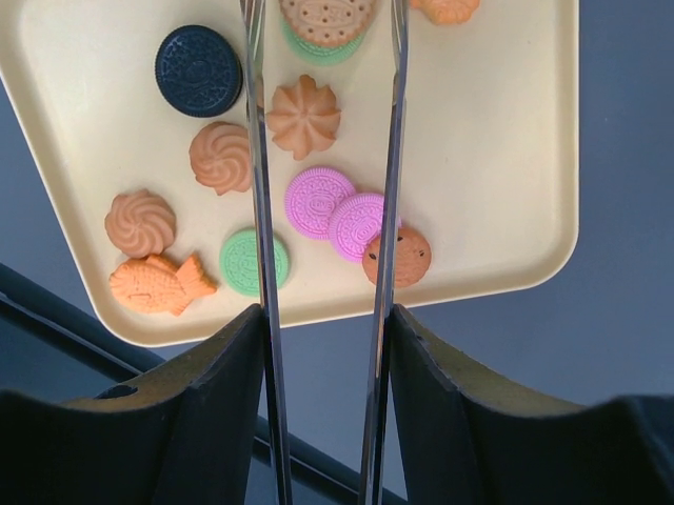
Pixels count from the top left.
A hand sweeping in sideways from the right side of the frame would come level with which one first, the green cookie seen at 321,57 or the orange cookie seen at 149,284?
[a] the orange cookie
[b] the green cookie
Answer: b
Which would survive longer if the image were gradually cropped from the left: the orange cookie seen at 149,284 or the brown cookie seen at 329,23?
[a] the orange cookie
[b] the brown cookie
Answer: b
